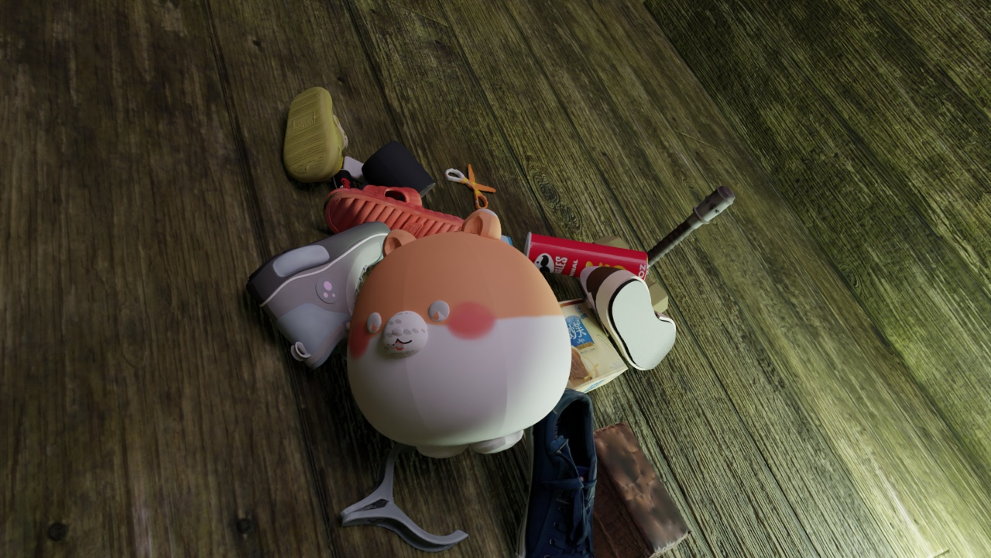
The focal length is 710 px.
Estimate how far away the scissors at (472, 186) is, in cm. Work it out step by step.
Opposite edges: (448, 168), (488, 208)
Real span across the view ≈ 10.9 cm
Span in pixels = √((488 − 448)² + (208 − 168)²) = 57 px
Distance from the camera = focal length × real span ÷ span in pixels = 710 × 10.9 ÷ 57 = 135.8 cm
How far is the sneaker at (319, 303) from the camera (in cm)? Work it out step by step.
Opposite edges: (267, 313), (391, 229)
Real span across the view ≈ 19.9 cm
Span in pixels = √((391 − 267)² + (313 − 229)²) = 150 px
Distance from the camera = focal length × real span ÷ span in pixels = 710 × 19.9 ÷ 150 = 94.2 cm
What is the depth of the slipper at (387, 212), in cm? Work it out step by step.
Opposite edges: (324, 212), (464, 220)
Real span across the view ≈ 21.5 cm
Span in pixels = √((464 − 324)² + (220 − 212)²) = 140 px
Distance from the camera = focal length × real span ÷ span in pixels = 710 × 21.5 ÷ 140 = 109.0 cm
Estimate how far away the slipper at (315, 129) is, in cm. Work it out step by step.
Opposite edges: (322, 87), (307, 183)
Real span across the view ≈ 15.2 cm
Span in pixels = √((322 − 307)² + (183 − 87)²) = 97 px
Distance from the camera = focal length × real span ÷ span in pixels = 710 × 15.2 ÷ 97 = 111.3 cm
